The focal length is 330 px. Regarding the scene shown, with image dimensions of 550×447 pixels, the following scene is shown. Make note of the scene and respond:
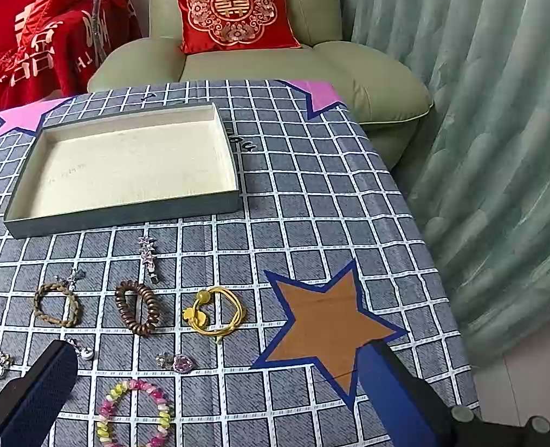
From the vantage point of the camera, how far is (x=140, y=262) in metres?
0.33

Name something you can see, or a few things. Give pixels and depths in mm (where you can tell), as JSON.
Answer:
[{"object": "shallow cream-lined tray", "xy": [122, 215], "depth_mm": 346}, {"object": "pink heart pendant", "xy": [181, 362], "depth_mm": 267}, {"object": "curtain", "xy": [496, 95]}, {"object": "brown coil band", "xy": [137, 302]}, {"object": "silver star clip", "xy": [149, 254], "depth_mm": 332}, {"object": "pastel bead bracelet", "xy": [133, 419]}]

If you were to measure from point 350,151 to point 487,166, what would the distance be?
1.556 feet

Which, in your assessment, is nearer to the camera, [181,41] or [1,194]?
[1,194]

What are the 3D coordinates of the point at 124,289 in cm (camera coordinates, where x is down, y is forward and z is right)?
(6.3, 29.1, -14.3)

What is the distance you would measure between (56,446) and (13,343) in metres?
0.12

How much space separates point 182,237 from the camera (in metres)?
0.36

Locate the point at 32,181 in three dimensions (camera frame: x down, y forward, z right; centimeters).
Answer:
(-6.8, 38.0, -33.8)

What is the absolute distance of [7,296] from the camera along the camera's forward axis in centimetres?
27.3

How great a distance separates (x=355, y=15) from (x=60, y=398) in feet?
5.04

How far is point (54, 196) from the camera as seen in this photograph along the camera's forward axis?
0.37 meters

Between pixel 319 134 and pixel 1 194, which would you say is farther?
pixel 319 134

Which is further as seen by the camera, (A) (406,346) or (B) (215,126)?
(B) (215,126)

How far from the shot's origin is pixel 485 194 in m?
0.73

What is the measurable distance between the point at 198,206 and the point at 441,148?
79.7cm

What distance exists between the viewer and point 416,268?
37.4 cm

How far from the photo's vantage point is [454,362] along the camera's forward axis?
29.6cm

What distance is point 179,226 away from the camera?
1.206 ft
